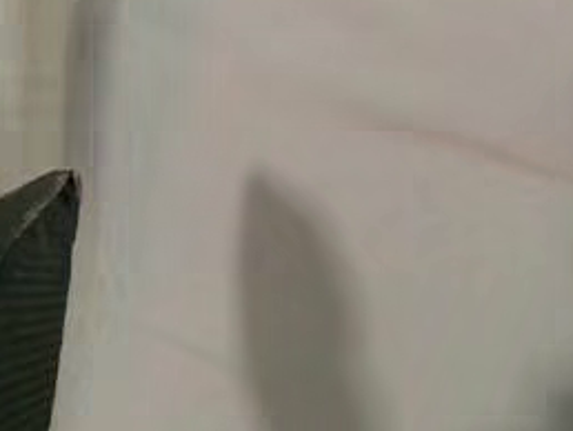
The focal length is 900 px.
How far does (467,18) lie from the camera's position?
0.391 ft

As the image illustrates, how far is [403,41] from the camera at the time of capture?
127mm

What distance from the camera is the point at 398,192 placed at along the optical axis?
12.8 cm

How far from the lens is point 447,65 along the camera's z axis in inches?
4.79

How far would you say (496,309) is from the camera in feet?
0.382

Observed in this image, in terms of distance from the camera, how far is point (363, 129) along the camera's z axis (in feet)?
0.433

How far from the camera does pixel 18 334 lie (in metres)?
0.083

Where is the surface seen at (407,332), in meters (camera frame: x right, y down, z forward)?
(0.016, 0.015, 0.126)

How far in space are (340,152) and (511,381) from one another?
41mm

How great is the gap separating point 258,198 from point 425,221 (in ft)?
0.106

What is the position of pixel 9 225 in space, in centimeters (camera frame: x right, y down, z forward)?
(-2.7, 0.1, 8.9)

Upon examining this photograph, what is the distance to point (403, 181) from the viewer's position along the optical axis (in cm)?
12.7

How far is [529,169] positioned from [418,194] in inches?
0.68

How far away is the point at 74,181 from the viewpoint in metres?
0.108

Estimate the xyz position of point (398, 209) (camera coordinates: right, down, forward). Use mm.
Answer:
(16, -1, 128)
